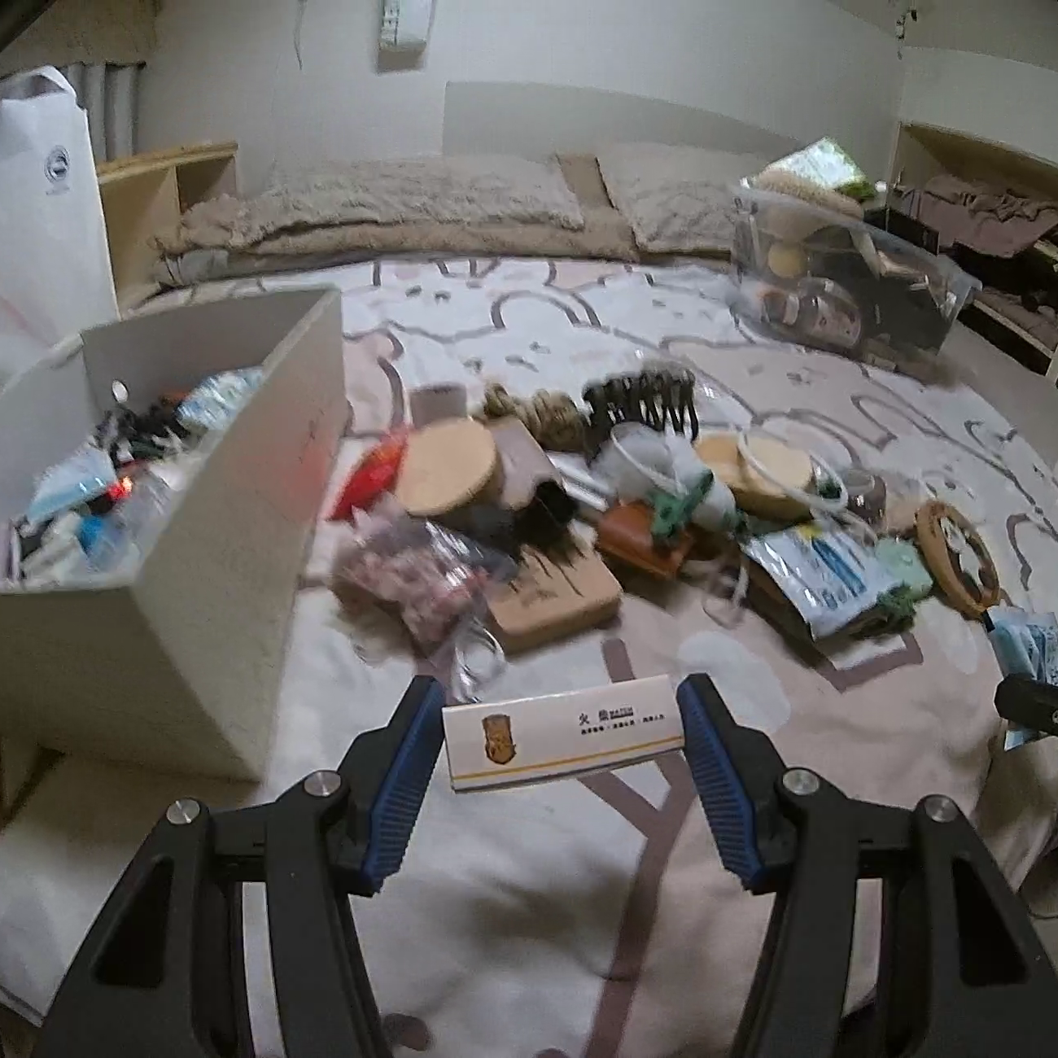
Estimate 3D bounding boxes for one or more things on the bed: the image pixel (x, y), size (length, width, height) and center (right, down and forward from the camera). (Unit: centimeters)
- clear plastic bag: [437, 579]; [7.4, 4.6, 3.1]; [-5.1, 2.4, 22.8] cm

